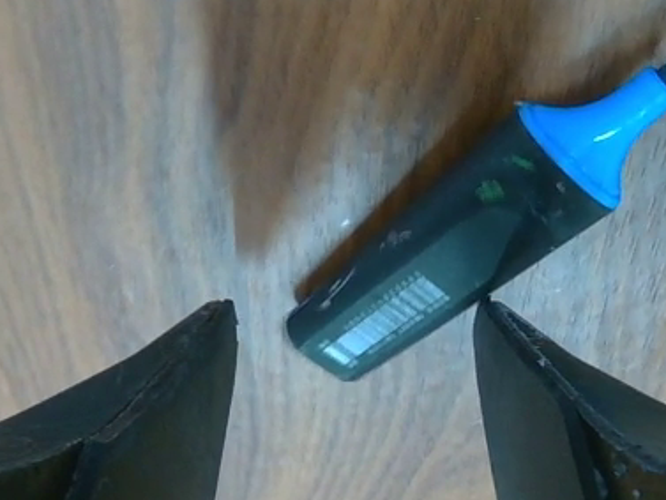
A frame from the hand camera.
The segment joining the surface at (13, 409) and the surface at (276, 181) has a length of 4.6 inches.
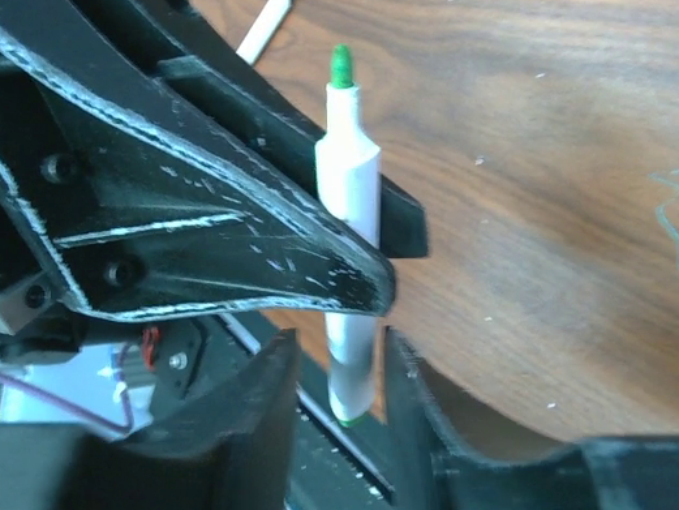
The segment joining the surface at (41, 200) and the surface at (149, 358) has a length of 14.9 inches.
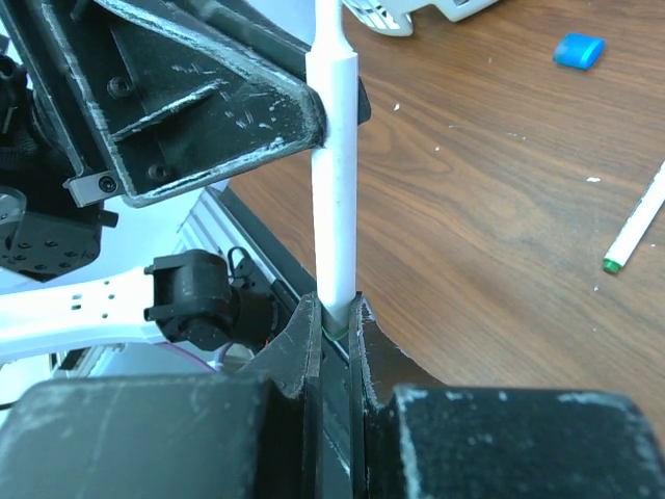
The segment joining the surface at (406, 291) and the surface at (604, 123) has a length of 8.6 inches.
